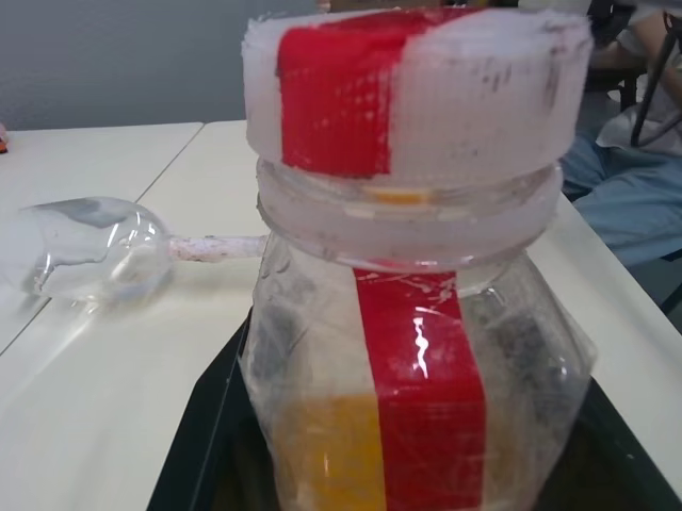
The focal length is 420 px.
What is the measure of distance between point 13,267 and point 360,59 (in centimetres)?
28.3

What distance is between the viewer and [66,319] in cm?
27.2

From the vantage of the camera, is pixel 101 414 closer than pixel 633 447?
No

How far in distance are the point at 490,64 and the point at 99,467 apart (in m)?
0.22

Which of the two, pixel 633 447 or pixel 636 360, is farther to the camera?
pixel 636 360

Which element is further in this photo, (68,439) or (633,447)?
(68,439)

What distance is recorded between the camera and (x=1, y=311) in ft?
0.93

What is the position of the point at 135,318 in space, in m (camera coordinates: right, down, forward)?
(-0.133, 0.040, 0.270)

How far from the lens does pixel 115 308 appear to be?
27.9 cm

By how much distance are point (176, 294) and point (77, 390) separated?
0.08 meters

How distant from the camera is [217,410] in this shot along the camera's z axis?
0.06 metres

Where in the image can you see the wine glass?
[97, 250]

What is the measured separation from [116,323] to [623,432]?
0.28m

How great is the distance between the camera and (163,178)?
0.45 metres

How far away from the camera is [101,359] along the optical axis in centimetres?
24.4

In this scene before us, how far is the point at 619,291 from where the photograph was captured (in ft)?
0.87

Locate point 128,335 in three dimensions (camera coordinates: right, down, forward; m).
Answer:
(-0.132, 0.049, 0.258)

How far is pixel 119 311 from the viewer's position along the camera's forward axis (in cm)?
27.7
